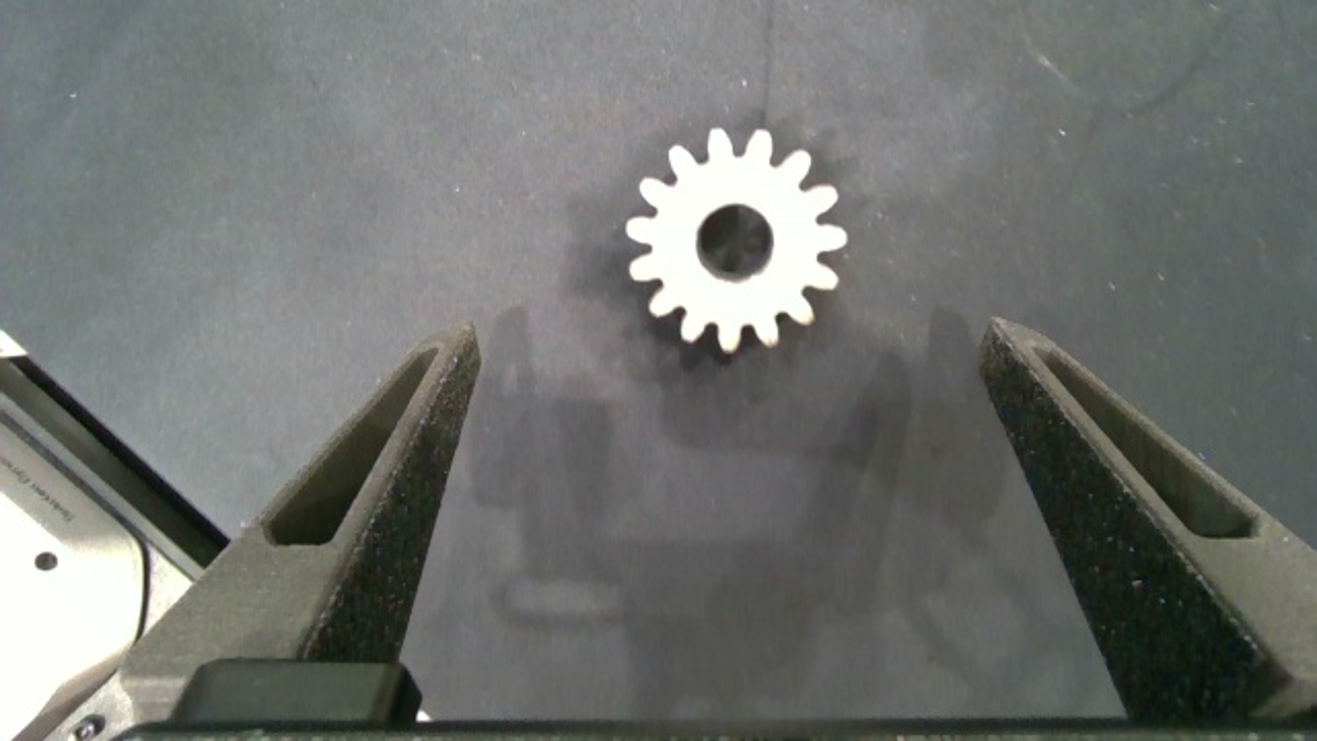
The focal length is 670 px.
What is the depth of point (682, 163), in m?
0.12
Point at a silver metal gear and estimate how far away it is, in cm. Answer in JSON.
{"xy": [733, 301], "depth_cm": 12.9}
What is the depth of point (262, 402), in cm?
17.2
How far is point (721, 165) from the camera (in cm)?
12.4
